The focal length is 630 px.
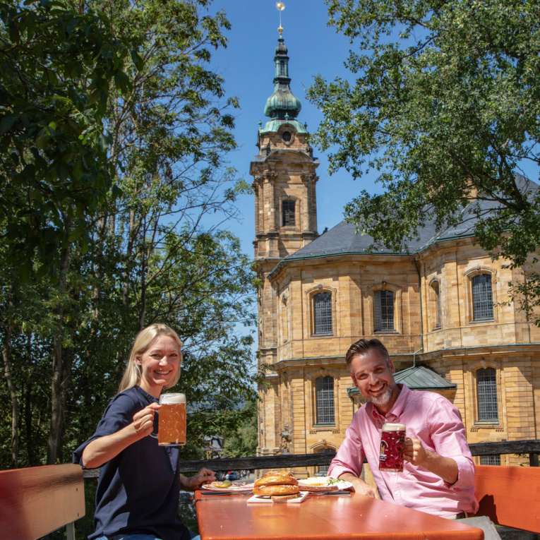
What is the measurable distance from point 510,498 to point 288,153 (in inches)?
2083

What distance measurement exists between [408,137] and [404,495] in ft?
44.6

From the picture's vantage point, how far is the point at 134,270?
1892cm

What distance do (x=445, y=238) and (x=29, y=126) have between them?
31.7 m

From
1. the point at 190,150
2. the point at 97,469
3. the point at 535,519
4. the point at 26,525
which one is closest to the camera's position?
the point at 26,525

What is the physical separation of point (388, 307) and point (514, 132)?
25407mm

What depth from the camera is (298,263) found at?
4088cm

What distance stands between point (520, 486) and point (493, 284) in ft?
103

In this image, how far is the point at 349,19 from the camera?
19.9 meters

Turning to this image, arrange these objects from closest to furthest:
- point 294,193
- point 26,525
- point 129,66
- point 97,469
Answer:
1. point 26,525
2. point 97,469
3. point 129,66
4. point 294,193

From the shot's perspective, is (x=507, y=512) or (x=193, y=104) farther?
(x=193, y=104)

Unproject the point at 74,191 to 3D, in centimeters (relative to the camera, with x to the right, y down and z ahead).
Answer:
(-161, -64, 522)

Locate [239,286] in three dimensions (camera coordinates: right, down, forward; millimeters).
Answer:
(-992, 554, 20734)

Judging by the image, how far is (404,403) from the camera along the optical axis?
376cm

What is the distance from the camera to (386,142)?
1820 centimetres

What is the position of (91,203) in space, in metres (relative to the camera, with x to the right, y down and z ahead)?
(-1.47, -0.55, 5.21)

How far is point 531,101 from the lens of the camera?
14.5 meters

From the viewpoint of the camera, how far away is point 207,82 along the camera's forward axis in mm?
18875

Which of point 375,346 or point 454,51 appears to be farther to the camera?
point 454,51

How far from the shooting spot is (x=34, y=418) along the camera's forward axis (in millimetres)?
19875

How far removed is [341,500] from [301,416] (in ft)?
124

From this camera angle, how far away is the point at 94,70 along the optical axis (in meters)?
5.02

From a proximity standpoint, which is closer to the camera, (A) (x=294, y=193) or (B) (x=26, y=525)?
(B) (x=26, y=525)
